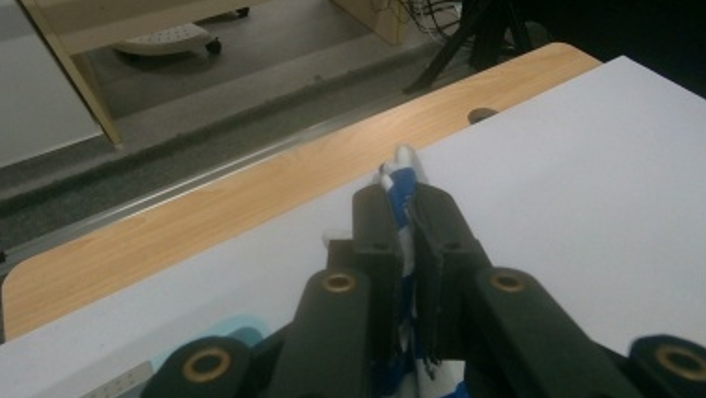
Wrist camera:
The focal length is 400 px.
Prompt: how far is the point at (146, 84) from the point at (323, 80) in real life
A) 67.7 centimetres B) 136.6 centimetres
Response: A) 67.7 centimetres

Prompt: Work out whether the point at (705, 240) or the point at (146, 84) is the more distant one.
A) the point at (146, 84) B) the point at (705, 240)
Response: A) the point at (146, 84)

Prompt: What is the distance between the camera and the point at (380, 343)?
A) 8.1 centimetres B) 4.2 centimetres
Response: A) 8.1 centimetres

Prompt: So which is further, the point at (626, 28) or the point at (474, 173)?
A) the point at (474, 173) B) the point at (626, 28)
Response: B) the point at (626, 28)

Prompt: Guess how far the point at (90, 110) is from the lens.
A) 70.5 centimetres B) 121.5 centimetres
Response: B) 121.5 centimetres

